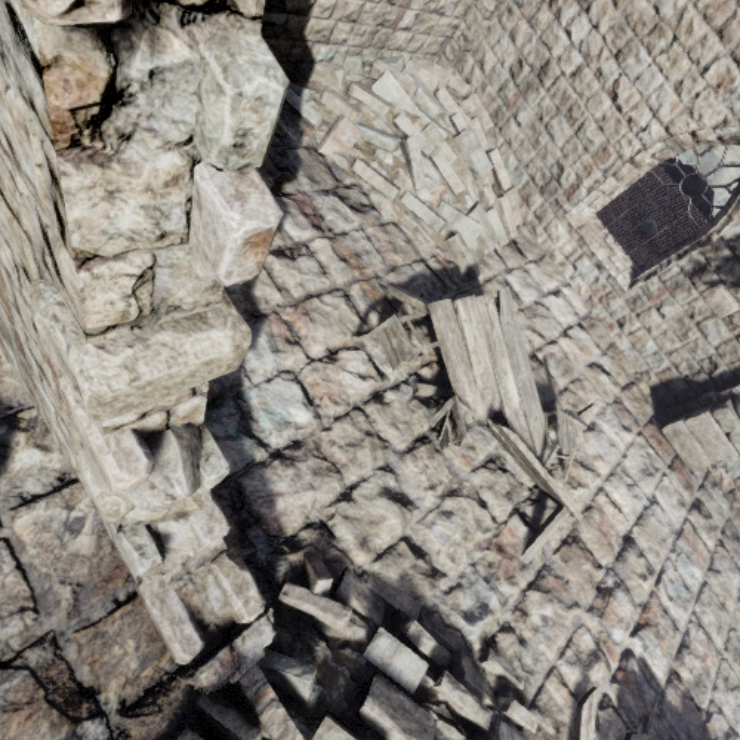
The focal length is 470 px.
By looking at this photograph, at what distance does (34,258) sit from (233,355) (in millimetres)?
922

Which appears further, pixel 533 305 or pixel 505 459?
pixel 533 305

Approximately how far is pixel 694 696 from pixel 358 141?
34.2ft

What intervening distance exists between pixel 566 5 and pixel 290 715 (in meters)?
11.4

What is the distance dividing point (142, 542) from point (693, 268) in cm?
966

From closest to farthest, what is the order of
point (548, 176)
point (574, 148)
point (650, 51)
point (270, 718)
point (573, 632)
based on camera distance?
point (270, 718) → point (573, 632) → point (650, 51) → point (574, 148) → point (548, 176)

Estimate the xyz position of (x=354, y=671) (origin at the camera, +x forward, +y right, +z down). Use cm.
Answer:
(465, -13, 290)

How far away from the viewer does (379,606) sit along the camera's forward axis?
526cm

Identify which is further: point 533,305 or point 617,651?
point 533,305

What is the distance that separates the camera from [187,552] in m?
4.07

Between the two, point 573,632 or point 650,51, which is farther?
point 650,51

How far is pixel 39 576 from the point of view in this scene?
424cm

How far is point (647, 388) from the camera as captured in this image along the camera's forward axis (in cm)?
985

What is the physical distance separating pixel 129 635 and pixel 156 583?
2.36 feet

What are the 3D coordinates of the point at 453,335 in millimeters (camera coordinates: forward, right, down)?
(6775, 1233, -510)

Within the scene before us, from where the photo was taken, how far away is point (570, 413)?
24.6 ft

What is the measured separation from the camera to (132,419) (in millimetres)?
2770

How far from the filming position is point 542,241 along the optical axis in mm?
10410

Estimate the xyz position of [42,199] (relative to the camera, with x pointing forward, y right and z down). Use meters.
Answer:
(1.72, -1.12, -0.59)

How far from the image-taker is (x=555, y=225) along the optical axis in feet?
33.0

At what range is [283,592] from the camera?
16.0ft

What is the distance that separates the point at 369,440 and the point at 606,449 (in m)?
4.81

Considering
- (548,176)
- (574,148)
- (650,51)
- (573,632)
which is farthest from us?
(548,176)
